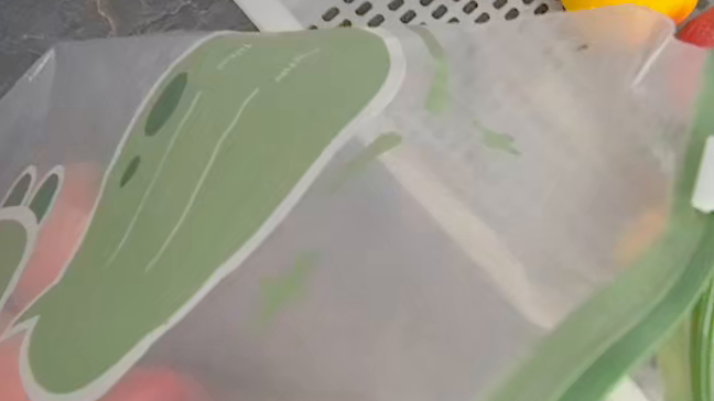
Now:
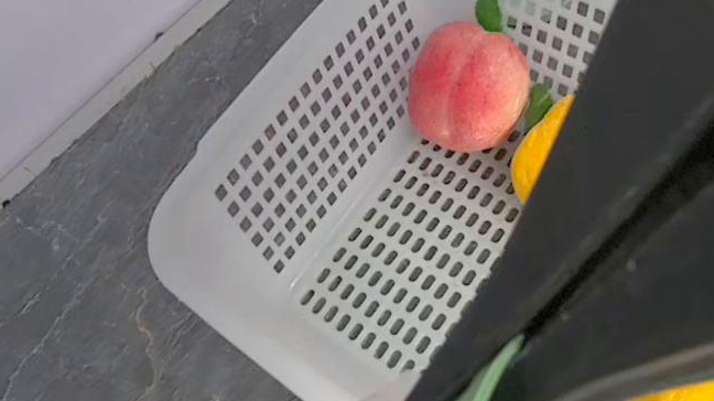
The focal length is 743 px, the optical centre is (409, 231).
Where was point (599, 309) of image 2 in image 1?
moved
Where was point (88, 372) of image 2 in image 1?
[29, 45]
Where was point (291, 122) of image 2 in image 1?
out of view
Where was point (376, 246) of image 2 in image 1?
out of view
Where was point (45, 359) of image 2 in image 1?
out of view
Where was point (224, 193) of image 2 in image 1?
out of view
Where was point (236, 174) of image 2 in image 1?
out of view
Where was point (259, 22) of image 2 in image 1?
out of view
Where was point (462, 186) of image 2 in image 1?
out of view
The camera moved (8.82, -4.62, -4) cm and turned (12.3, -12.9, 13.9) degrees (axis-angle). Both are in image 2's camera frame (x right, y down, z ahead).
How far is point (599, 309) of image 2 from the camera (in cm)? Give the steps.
In image 1: it moved, so can't triangulate
Depth by eye ≈ 9.0 cm
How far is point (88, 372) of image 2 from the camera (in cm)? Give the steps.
In image 1: (29, 45)
Lens distortion: small, but non-square pixels can throw off triangulation
Depth by eye ≈ 45.3 cm
